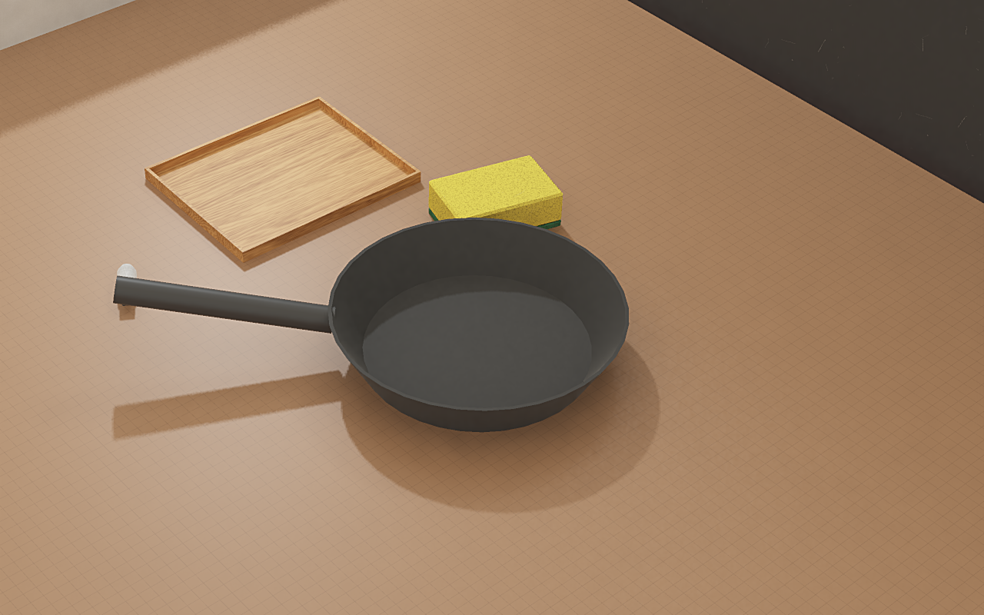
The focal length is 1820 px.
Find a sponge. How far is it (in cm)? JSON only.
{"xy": [499, 194], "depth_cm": 158.6}
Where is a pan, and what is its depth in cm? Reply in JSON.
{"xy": [450, 320], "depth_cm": 150.3}
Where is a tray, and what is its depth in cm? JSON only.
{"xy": [281, 177], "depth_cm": 165.1}
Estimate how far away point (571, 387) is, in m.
1.445
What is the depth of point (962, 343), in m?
1.507
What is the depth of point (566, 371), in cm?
145.8
